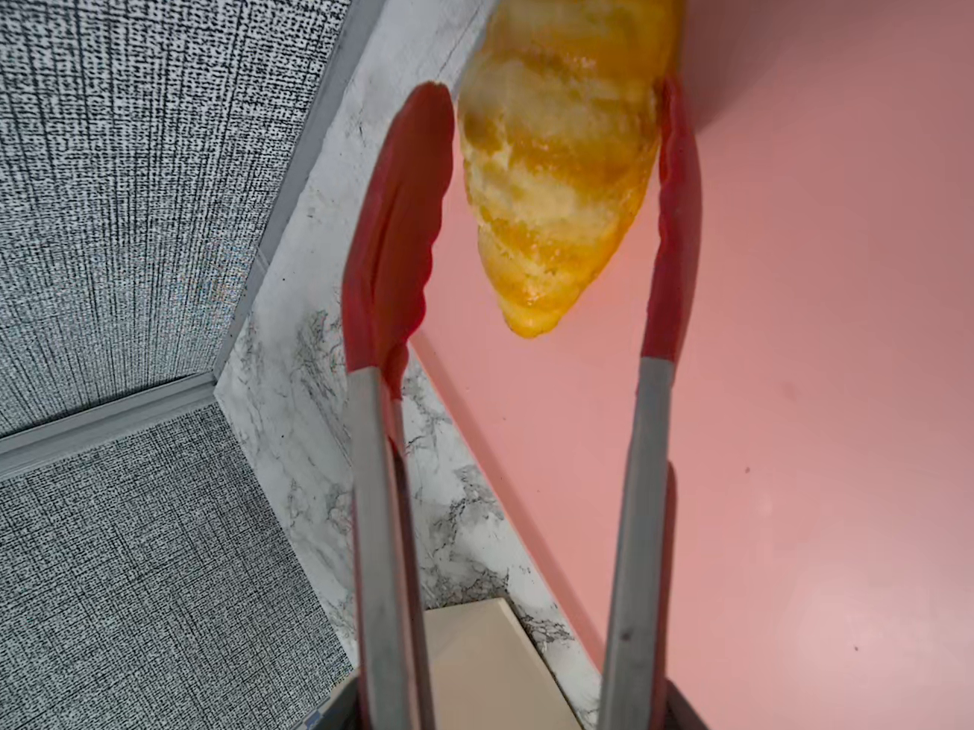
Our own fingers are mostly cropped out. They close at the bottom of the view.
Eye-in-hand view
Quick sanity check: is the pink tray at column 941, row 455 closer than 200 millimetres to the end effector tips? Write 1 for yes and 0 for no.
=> 1
